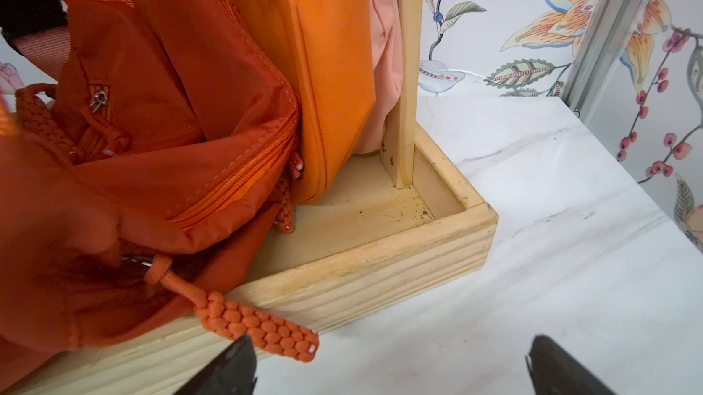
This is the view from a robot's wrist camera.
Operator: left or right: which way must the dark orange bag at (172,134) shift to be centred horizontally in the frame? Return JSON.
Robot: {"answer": "right"}
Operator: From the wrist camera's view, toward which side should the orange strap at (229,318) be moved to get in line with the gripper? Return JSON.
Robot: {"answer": "right"}
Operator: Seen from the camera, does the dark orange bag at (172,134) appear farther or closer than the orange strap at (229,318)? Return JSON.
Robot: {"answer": "farther"}
